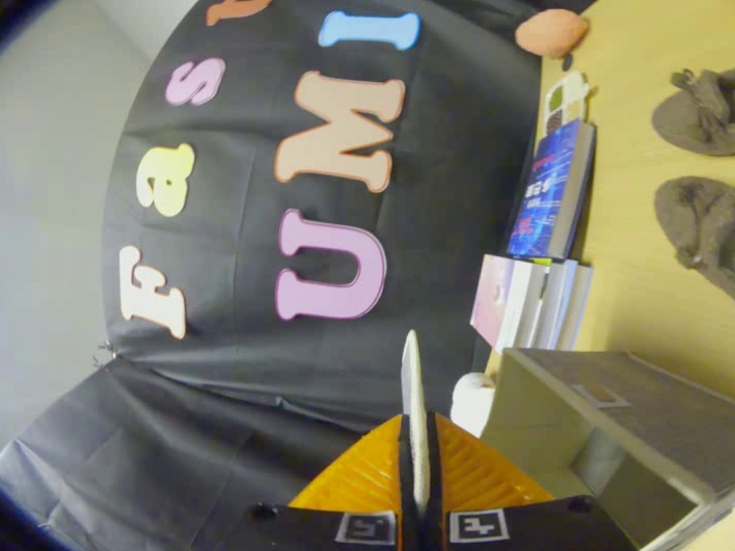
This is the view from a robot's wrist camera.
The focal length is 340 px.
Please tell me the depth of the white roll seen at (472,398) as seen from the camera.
23.9 in.
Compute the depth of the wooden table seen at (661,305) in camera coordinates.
10.3 in.
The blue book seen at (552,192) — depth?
18.1 in.
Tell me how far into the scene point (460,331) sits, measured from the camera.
34.8 in.
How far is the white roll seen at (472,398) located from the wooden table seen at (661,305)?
17.2 in.
